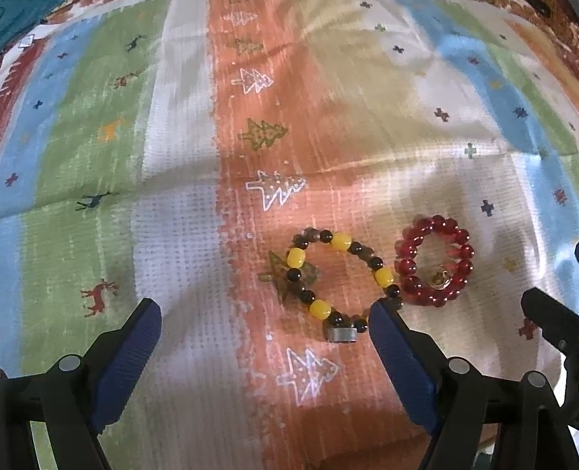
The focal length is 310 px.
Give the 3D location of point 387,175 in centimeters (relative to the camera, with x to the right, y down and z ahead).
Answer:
(8.0, -4.7, 23.6)

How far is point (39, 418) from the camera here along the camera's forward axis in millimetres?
51

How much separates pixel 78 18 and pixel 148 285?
20.79 inches

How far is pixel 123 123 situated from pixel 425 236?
28.8cm

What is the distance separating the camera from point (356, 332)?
194 millimetres

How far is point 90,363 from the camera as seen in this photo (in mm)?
68

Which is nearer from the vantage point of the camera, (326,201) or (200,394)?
(200,394)

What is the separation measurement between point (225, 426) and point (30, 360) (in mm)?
163

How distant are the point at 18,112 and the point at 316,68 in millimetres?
384

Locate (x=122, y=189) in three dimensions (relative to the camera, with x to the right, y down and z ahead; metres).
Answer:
(-0.135, -0.036, 0.220)

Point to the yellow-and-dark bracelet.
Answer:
(339, 281)

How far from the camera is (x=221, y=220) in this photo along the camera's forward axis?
0.21 metres

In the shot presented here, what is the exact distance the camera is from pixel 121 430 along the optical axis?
150 millimetres

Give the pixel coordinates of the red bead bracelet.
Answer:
(434, 267)

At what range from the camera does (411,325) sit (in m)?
0.20

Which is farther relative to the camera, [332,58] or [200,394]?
[332,58]

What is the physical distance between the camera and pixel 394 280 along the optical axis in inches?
8.48

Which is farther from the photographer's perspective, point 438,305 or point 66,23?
point 66,23

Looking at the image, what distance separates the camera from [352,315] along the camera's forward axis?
0.20 meters
